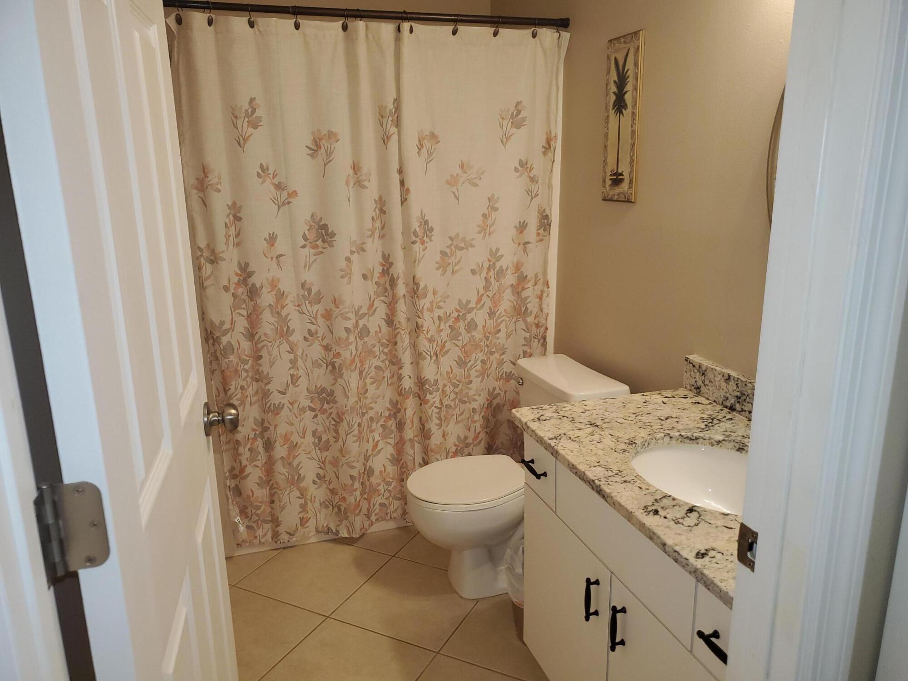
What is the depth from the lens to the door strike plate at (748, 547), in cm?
88.4
